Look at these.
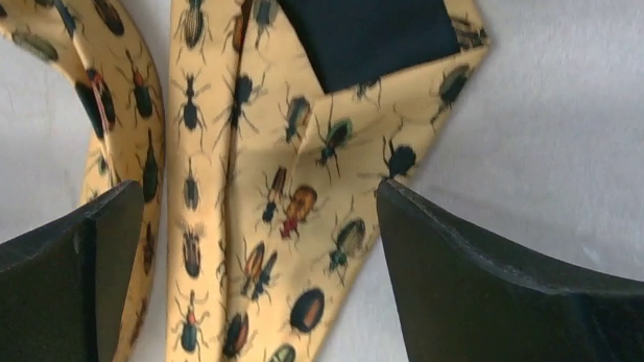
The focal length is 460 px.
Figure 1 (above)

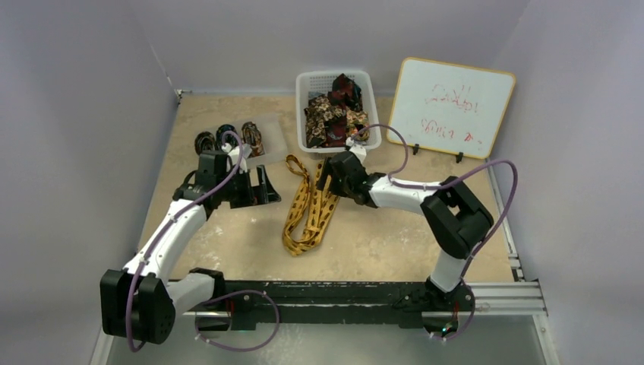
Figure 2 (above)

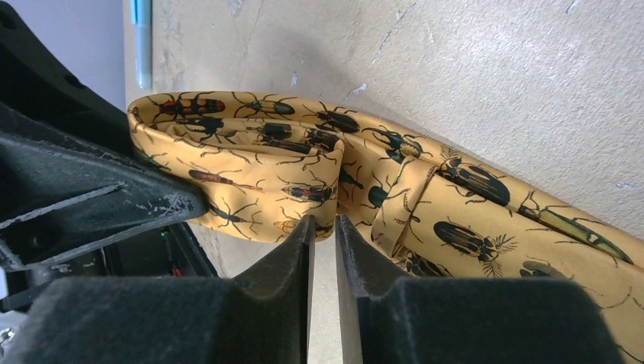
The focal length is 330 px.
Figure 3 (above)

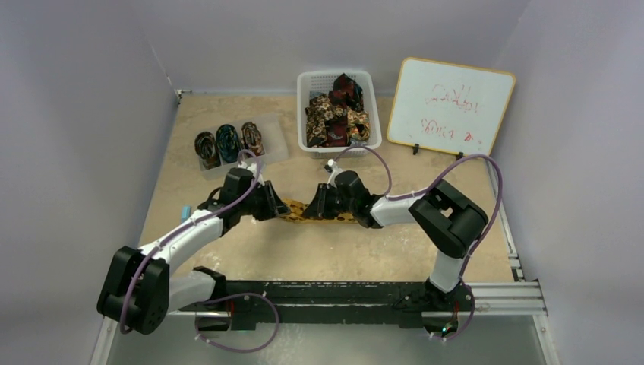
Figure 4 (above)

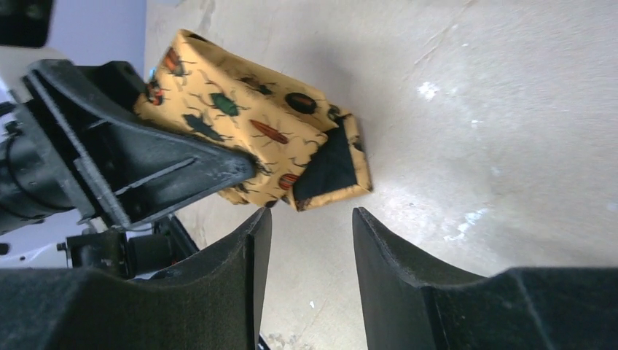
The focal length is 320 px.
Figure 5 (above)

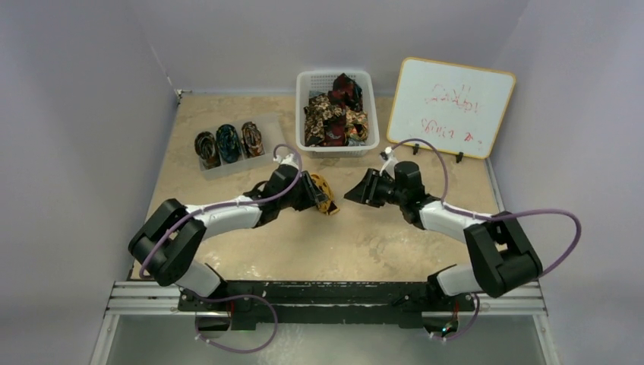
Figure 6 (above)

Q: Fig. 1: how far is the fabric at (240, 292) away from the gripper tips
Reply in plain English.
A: The gap between the jaw tips and the fabric at (240, 292) is about 7.1 cm.
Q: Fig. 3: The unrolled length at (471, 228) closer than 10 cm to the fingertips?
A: Yes.
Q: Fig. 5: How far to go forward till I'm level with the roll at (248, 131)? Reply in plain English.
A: Looking down the gripper's axis, the fingertips are behind the roll at (248, 131) by 5.1 cm.
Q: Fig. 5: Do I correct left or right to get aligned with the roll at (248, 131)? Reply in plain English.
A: Measured against the claw, the roll at (248, 131) lies left.
